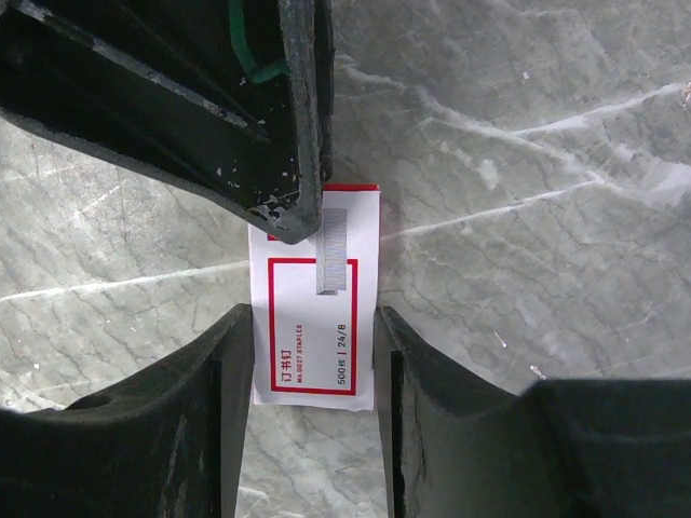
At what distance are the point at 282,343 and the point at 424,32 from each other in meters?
0.104

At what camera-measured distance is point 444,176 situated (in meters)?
0.145

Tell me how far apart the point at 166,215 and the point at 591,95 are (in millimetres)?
136

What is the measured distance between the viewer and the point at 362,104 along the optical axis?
0.143 meters

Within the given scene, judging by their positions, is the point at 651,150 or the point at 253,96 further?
the point at 651,150

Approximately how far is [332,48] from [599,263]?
0.104 m

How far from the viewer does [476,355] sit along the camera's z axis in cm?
15.4

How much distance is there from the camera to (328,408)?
0.159 metres

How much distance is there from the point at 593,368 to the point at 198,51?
0.147 meters

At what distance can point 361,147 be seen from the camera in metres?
0.145

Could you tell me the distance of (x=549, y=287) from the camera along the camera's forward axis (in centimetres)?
14.9

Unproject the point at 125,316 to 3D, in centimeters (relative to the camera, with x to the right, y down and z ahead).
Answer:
(-7.5, 2.0, 15.7)

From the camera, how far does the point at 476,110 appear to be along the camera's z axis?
0.141 meters

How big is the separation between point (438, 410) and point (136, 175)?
0.127 meters

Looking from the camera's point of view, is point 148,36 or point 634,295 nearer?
point 148,36

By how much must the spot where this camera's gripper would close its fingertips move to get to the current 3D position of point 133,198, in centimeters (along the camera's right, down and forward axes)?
(-6.0, -3.8, 0.1)

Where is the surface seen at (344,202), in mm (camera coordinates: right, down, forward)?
(0, -17, 137)

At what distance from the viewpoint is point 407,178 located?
0.478ft

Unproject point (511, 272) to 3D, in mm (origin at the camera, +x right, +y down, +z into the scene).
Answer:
(52, 4, 149)

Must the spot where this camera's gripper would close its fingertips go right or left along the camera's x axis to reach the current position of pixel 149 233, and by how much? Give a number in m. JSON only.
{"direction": "left", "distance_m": 0.055}

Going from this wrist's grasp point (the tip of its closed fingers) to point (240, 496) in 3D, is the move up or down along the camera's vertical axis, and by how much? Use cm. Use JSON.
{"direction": "down", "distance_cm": 6.7}

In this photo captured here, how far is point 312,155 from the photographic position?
0.104 meters

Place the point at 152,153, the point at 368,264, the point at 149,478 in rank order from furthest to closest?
the point at 368,264 → the point at 152,153 → the point at 149,478

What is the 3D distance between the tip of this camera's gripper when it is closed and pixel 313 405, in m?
0.029

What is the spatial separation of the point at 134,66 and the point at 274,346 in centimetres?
9.1

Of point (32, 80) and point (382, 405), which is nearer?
point (32, 80)

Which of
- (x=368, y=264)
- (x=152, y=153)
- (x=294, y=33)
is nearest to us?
(x=294, y=33)
